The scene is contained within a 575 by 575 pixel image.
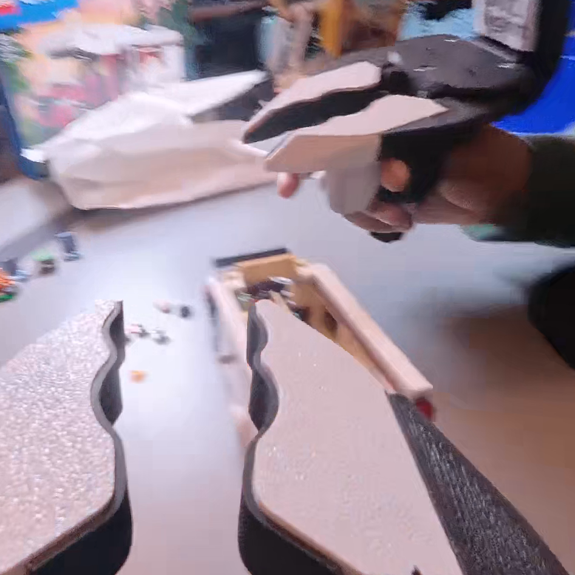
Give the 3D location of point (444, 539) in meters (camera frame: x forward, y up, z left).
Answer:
(0.070, -0.035, -0.021)

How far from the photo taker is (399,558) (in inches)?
2.59

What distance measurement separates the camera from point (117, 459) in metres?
0.073

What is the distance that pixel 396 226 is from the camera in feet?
1.107

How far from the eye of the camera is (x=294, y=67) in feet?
4.411

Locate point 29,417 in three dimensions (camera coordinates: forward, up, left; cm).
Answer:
(7.8, -2.3, 4.5)

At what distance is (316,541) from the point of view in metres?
0.066

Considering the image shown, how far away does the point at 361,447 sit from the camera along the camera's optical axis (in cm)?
8.3

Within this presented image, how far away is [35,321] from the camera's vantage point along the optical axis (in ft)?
1.142

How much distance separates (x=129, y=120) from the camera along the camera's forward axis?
50.9 centimetres

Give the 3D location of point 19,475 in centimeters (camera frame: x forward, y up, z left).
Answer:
(6.6, -2.9, 4.1)

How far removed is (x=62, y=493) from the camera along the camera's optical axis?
6.5cm
